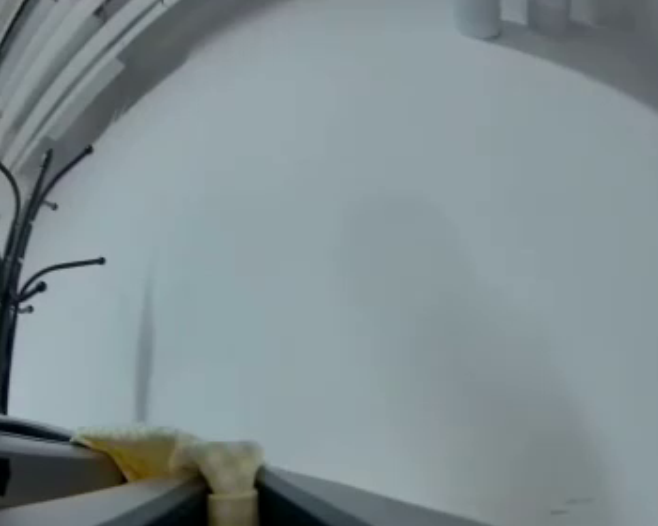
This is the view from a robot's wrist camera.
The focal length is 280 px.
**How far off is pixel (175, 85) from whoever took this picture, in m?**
1.149 meters

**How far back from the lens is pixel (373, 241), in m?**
0.559 meters

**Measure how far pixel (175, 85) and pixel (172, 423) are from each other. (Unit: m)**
1.429 meters

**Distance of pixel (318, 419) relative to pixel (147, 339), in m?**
0.534 meters

